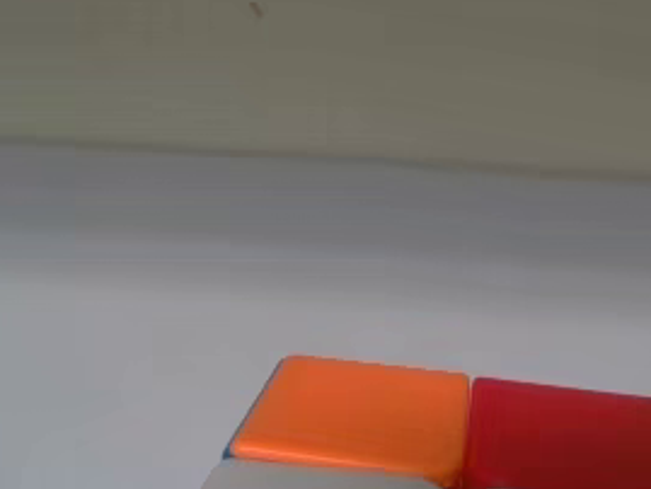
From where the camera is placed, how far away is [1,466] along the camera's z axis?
0.500 ft

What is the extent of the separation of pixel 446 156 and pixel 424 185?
0.014m

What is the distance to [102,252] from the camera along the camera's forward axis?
206 mm

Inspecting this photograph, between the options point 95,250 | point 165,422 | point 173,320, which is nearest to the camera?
point 165,422

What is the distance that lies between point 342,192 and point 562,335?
0.078 metres

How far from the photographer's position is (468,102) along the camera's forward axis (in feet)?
0.741

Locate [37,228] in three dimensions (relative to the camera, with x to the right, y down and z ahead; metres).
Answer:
(-0.075, -0.004, 0.215)

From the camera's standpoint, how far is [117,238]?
0.691 ft

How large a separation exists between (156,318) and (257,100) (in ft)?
0.256

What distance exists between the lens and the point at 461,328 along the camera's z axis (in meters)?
0.182

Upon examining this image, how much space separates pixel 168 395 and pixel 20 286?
54mm

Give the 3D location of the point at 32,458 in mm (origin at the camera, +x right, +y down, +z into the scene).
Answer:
(-56, 41, 153)

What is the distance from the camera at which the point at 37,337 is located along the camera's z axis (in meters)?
0.181

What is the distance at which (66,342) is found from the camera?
7.06 inches

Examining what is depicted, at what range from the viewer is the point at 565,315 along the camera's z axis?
18.5 centimetres

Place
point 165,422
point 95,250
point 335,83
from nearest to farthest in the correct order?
1. point 165,422
2. point 95,250
3. point 335,83

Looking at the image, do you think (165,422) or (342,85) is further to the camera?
(342,85)

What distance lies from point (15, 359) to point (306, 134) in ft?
0.345

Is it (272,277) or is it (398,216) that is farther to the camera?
(398,216)

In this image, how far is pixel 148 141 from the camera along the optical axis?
0.247 meters

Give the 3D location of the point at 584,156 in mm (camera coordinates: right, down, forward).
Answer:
(77, -26, 231)

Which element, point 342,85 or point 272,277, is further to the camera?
point 342,85

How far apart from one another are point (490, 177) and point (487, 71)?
3.2 cm
